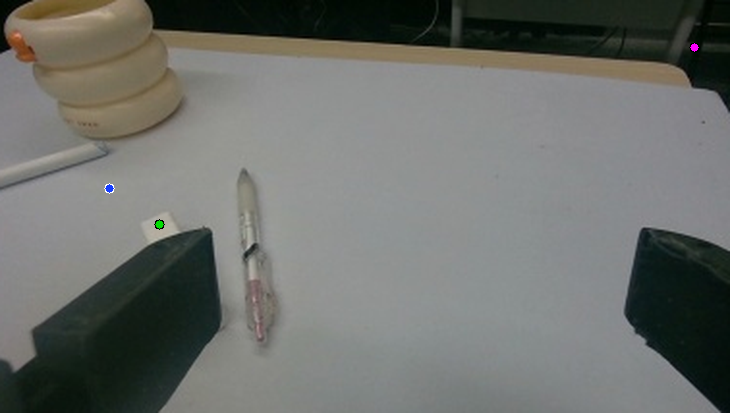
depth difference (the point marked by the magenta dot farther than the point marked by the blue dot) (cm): 119.3
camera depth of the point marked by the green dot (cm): 25.8
